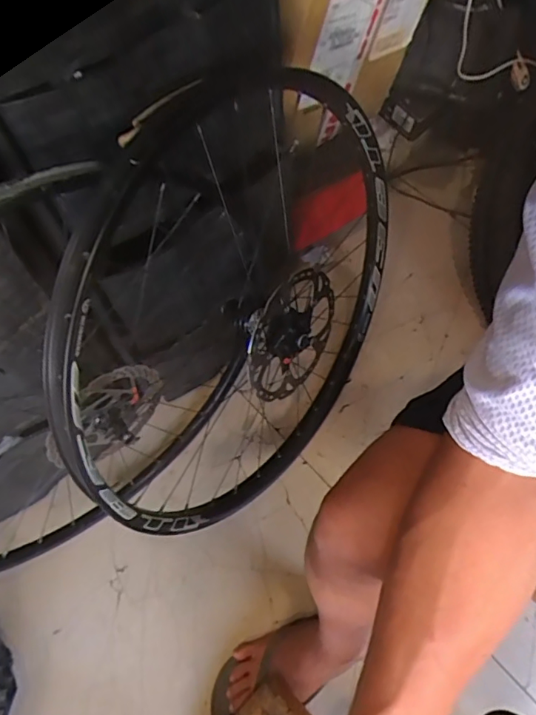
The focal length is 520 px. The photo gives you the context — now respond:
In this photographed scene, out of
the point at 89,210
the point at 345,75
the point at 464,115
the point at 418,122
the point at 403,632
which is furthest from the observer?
the point at 464,115

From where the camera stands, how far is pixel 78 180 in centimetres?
43.7

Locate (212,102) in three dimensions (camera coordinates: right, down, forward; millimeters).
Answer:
(-51, -231, 471)

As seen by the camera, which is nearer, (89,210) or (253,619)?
(89,210)

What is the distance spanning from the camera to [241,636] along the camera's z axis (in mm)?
788

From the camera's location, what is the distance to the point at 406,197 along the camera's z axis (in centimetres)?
116.3

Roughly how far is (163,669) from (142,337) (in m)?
0.499

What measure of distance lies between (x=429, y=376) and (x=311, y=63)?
21.79 inches

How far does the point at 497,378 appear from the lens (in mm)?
287

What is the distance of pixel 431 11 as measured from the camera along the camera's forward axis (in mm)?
832

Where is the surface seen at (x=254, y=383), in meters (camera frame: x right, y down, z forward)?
(-0.016, 0.032, 0.623)

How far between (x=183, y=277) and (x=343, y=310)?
0.320 metres

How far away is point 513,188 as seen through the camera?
0.898 m

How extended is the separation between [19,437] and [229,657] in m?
0.445

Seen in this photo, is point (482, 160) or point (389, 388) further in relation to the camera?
point (482, 160)

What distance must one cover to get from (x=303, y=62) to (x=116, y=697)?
929mm

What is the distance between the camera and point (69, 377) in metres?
0.453

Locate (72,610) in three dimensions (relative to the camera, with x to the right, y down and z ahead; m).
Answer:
(-0.301, 0.388, 0.797)

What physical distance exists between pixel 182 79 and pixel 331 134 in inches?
16.46

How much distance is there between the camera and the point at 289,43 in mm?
640

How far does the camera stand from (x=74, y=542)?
0.811 metres

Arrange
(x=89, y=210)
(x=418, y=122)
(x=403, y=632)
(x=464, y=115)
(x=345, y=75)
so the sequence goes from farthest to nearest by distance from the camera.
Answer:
(x=464, y=115) → (x=418, y=122) → (x=345, y=75) → (x=89, y=210) → (x=403, y=632)

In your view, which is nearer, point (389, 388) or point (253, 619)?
point (253, 619)
